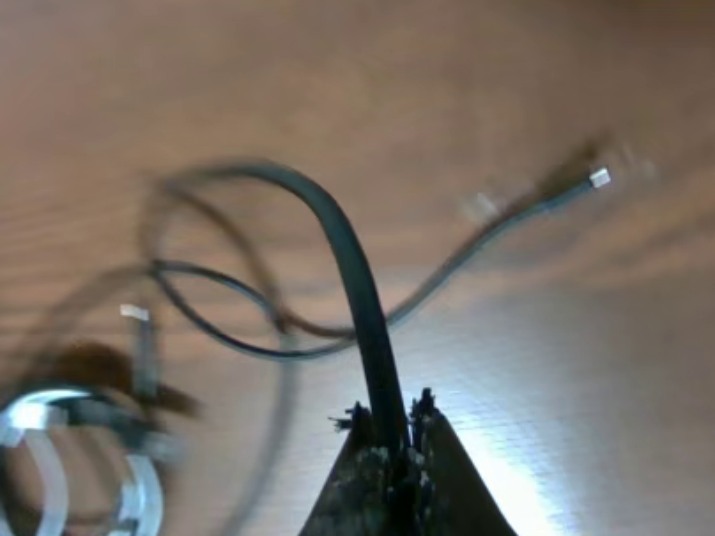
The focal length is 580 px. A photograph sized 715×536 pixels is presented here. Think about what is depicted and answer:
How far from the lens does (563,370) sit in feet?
0.821

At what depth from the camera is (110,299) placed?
1.036ft

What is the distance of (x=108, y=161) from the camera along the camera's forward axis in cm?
30.5

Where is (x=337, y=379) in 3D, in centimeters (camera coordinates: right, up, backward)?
(-0.9, -5.4, -28.2)

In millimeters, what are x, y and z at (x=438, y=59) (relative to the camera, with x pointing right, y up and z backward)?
(36, 92, -249)

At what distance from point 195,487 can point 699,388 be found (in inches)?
9.97

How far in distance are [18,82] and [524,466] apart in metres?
0.327

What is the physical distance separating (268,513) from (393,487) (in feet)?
0.839

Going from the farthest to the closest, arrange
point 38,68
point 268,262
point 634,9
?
point 38,68
point 268,262
point 634,9

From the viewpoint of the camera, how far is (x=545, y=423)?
0.838 ft

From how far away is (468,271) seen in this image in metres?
0.257

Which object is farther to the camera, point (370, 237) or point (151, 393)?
point (151, 393)

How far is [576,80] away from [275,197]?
0.479 ft

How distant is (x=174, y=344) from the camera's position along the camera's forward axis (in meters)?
0.307

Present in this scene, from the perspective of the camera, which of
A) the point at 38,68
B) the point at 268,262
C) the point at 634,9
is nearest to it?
the point at 634,9

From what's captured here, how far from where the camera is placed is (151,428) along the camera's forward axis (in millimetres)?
315

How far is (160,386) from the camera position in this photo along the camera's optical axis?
1.029ft

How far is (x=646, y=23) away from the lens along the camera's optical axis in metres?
0.223

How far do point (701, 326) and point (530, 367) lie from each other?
73 millimetres

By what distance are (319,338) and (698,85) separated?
0.199 metres

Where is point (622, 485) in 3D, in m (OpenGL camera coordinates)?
(0.117, -0.096, -0.249)

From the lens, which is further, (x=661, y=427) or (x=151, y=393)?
(x=151, y=393)

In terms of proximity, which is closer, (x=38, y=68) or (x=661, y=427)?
(x=661, y=427)
